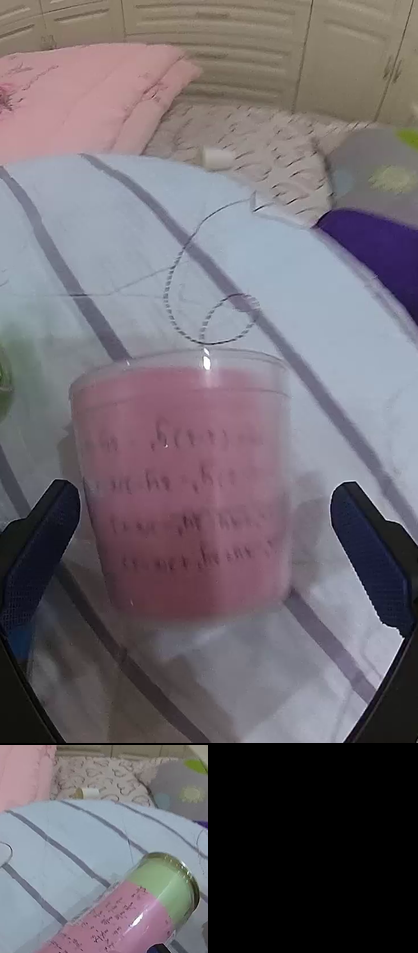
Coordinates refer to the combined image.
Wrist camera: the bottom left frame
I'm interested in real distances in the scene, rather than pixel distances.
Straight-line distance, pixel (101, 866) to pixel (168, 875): 9 centimetres.
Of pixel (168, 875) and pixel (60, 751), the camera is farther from pixel (60, 751).
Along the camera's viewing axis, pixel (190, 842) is 30 centimetres out.
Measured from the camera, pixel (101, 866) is 25 centimetres away.
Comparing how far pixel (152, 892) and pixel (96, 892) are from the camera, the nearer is pixel (152, 892).
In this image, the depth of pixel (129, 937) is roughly 14 centimetres.
